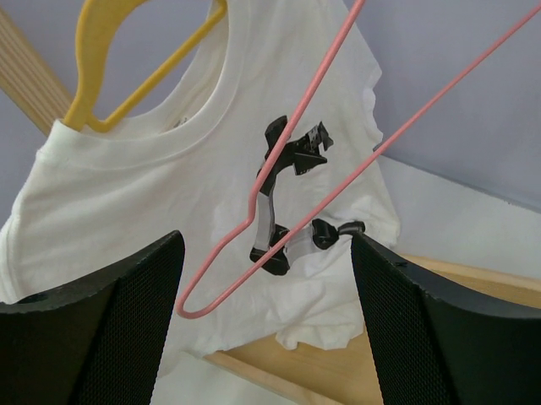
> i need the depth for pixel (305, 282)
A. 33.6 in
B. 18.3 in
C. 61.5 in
B
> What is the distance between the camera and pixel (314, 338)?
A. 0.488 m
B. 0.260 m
A
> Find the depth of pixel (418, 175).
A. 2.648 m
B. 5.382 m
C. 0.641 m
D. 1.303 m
C
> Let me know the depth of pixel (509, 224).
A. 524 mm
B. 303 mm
A
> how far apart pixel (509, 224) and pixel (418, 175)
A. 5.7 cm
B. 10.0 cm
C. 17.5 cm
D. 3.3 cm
C
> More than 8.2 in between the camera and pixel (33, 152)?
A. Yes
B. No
A
